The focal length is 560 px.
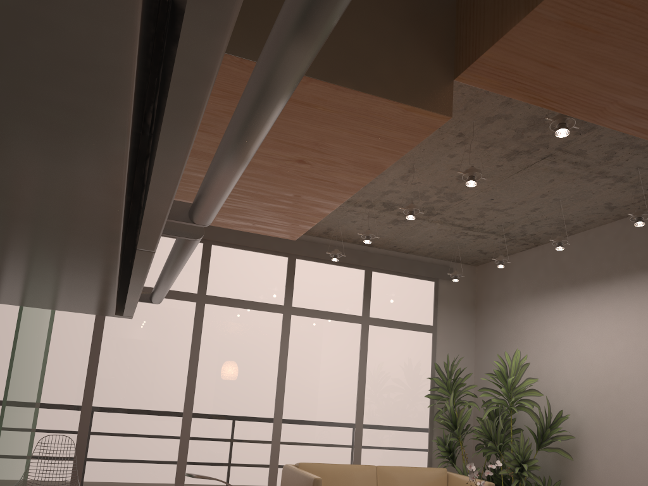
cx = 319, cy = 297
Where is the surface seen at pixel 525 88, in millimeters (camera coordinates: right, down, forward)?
(889, -900, 2413)

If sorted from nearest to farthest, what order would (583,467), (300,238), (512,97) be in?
1. (512,97)
2. (583,467)
3. (300,238)

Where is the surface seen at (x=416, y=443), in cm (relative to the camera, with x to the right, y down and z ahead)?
(120, 183, 696)

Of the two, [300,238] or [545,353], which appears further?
[300,238]

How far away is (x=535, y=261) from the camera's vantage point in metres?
6.60

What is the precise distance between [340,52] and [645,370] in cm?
434

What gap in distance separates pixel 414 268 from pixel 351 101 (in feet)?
16.8

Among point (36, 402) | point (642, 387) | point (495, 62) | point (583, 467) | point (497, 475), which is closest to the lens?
point (495, 62)

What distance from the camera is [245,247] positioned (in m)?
6.55

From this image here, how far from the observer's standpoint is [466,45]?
2.33 metres

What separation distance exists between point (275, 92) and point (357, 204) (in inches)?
214

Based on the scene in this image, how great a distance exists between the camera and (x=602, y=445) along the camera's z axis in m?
5.36

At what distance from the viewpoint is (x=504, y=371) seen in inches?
222

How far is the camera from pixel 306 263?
22.3ft

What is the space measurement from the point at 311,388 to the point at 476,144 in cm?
349

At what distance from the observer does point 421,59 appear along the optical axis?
7.70ft

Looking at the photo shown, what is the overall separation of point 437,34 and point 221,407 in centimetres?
473

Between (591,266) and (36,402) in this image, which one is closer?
(36,402)

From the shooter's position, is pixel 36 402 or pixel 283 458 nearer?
pixel 36 402

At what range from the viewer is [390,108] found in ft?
7.63

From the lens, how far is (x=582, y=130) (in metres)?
3.89

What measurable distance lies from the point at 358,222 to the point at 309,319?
4.35 feet

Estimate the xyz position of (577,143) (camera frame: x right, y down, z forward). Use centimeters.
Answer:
(189, -112, 409)
